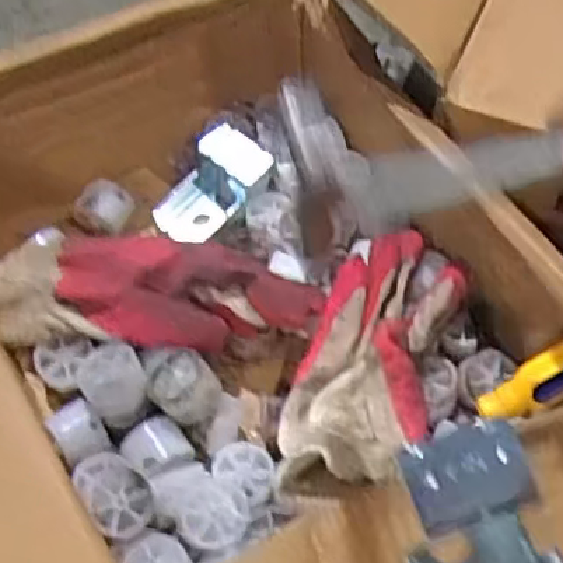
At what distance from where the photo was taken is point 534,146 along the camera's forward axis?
0.34m

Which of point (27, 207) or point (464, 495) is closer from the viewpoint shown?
point (464, 495)

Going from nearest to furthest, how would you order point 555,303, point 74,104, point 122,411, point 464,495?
1. point 464,495
2. point 555,303
3. point 122,411
4. point 74,104

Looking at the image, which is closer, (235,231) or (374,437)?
(374,437)

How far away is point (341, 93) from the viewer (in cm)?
60.9

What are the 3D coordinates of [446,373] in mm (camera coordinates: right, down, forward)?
(100, 56, 529)

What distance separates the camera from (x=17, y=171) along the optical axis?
59.6cm

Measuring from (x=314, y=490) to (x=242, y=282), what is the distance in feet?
0.42

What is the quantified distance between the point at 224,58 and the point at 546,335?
0.29 metres

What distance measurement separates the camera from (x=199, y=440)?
20.22 inches

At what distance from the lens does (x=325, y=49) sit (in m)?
0.59

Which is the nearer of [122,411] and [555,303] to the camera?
[555,303]

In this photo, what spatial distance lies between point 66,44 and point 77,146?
0.08 metres

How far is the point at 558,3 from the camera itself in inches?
21.08

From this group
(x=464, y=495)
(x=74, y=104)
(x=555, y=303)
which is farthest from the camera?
(x=74, y=104)

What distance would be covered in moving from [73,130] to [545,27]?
0.31 metres

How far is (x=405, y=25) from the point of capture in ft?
2.28

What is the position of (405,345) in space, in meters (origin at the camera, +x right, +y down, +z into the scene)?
(0.071, 0.036, 0.501)

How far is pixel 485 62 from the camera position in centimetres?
51.4

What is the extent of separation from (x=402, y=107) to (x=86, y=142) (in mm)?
223

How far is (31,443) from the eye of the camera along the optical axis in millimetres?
400

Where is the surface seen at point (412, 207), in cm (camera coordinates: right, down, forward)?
(8.3, -4.7, 55.4)

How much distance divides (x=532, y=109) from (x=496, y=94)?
0.02 metres
